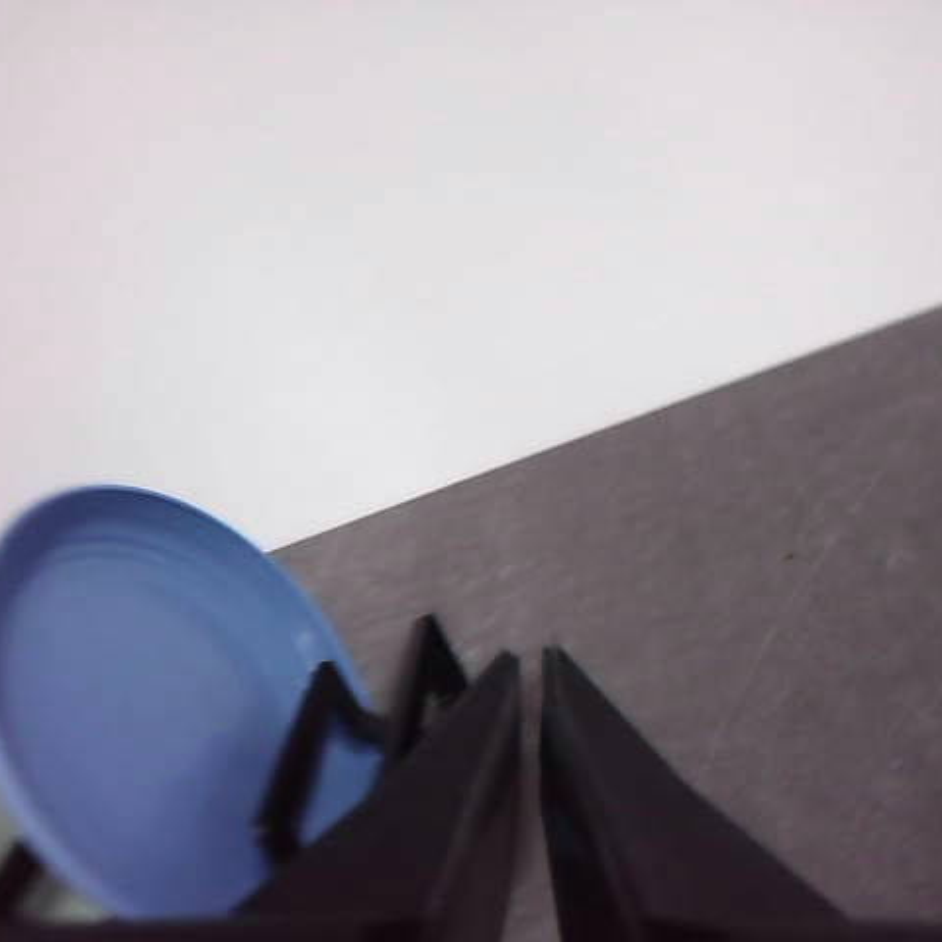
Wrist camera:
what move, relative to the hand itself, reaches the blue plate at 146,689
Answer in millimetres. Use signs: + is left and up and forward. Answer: +155, -142, +200
